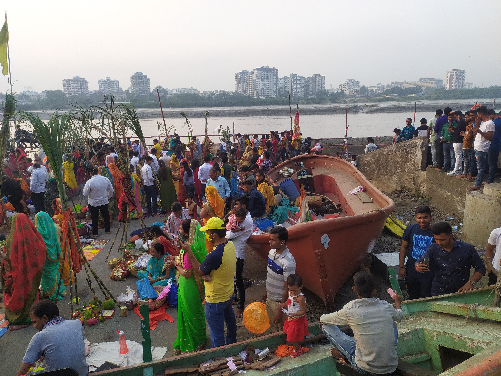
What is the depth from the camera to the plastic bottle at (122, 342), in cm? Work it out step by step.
Edge pixels: (121, 331), (124, 354)
Physical size across the line of sight ≈ 26.6 cm
Size in the image = √((124 − 121)² + (354 − 331)²) = 23 px
Focal length ≈ 330 px
Distance from the camera = focal length × physical size / size in the image = 330 × 26.6 / 23 = 381.7 cm
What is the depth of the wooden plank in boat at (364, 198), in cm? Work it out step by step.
Edge pixels: (356, 193), (372, 202)
Physical size across the line of sight ≈ 38.3 cm
Size in the image = √((372 − 356)² + (202 − 193)²) = 18 px
Distance from the camera = focal length × physical size / size in the image = 330 × 38.3 / 18 = 702.2 cm
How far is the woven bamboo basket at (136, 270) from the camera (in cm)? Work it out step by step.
Edge pixels: (133, 275), (145, 266)
Physical size across the line of sight ≈ 25.2 cm
Size in the image = √((145 − 133)² + (275 − 266)²) = 15 px
Distance from the camera = focal length × physical size / size in the image = 330 × 25.2 / 15 = 554.4 cm
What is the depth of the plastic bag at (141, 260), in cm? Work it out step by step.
Edge pixels: (148, 253), (137, 268)
Physical size across the line of sight ≈ 31.0 cm
Size in the image = √((148 − 137)² + (268 − 253)²) = 19 px
Distance from the camera = focal length × physical size / size in the image = 330 × 31.0 / 19 = 538.4 cm
